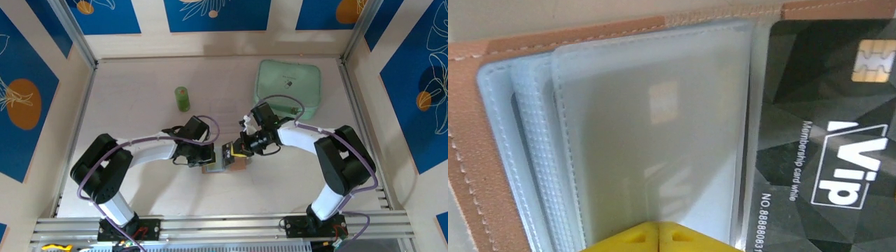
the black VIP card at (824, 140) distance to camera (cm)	9.2
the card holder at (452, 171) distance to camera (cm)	6.5
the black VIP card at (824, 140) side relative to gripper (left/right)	right
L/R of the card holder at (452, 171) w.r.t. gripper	left
